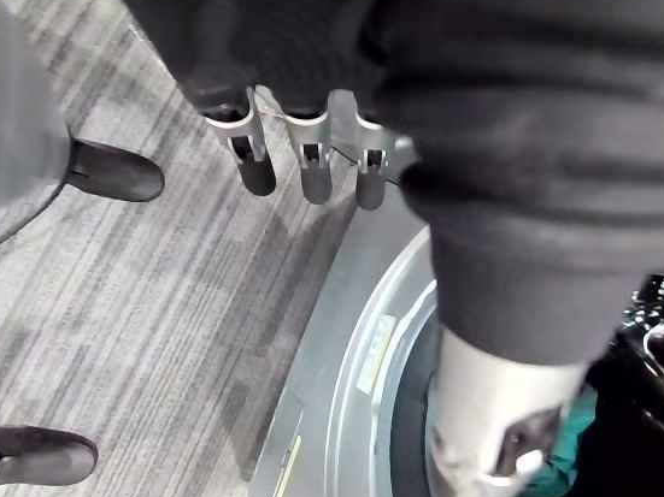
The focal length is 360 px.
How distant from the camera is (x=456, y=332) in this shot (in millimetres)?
68

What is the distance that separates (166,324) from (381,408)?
37.0cm

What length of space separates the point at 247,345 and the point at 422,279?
35.7 centimetres

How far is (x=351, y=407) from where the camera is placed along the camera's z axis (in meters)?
0.377

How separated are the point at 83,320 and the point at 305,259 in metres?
0.327

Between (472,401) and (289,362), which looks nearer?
(472,401)

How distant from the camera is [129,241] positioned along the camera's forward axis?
549mm

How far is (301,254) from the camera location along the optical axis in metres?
0.642

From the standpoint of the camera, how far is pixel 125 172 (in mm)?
525

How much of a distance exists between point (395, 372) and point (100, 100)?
533mm

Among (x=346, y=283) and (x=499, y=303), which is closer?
(x=499, y=303)

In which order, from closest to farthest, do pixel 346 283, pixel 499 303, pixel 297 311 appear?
pixel 499 303 < pixel 346 283 < pixel 297 311

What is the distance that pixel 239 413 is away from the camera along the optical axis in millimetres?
601

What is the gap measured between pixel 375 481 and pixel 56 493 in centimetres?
48.0

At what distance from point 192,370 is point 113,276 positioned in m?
0.178

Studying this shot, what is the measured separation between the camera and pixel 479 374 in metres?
0.068

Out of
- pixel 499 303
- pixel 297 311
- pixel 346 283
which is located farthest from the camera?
pixel 297 311

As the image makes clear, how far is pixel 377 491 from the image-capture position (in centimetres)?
30.7

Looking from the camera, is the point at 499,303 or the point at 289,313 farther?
the point at 289,313

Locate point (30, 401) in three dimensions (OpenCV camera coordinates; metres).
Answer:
(-0.398, 0.204, 0.506)

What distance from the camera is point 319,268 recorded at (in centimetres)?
65.5

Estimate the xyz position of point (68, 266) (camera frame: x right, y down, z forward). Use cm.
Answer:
(-35.5, 2.5, 52.3)

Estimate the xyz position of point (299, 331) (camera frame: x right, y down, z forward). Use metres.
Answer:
(-0.056, 0.146, 0.637)
